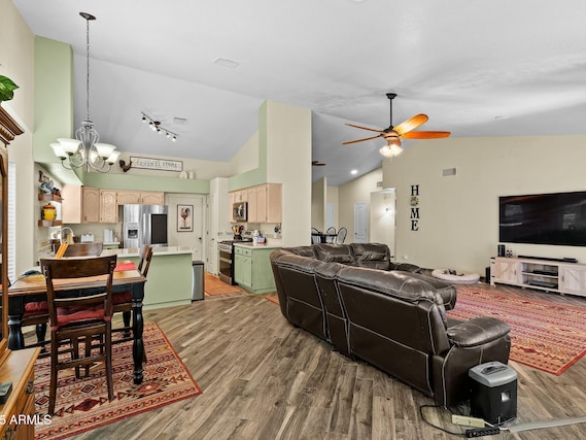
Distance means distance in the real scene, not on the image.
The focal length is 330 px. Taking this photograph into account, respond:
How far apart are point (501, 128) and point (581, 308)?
335cm

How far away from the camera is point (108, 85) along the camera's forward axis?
5538mm

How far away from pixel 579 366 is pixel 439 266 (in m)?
4.99

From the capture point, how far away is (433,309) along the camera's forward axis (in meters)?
2.19

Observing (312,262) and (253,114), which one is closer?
(312,262)

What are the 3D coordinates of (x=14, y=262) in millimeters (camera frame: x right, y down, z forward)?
(-3017, 461, 3695)

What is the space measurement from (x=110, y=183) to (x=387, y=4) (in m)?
6.52

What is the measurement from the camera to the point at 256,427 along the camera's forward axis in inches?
87.1

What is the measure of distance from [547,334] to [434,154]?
5193mm

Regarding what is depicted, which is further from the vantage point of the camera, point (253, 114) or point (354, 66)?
point (253, 114)

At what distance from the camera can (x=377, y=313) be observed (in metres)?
2.61

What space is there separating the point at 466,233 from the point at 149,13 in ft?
23.6

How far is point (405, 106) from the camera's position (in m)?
5.33

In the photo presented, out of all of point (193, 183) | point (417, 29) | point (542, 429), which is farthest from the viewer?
point (193, 183)

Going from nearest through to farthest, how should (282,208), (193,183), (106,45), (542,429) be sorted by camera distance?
(542,429) < (106,45) < (282,208) < (193,183)

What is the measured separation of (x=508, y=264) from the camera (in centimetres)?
639

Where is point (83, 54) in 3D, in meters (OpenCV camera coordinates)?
(-2.89, -2.30, 4.67)

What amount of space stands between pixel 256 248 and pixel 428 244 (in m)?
4.69

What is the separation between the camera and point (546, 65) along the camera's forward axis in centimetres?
333

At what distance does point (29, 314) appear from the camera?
2694 mm

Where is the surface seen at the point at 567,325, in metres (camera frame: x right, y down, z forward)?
(3.62, 1.38, 4.15)

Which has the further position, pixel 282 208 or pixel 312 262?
pixel 282 208

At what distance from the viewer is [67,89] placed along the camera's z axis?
4146 mm
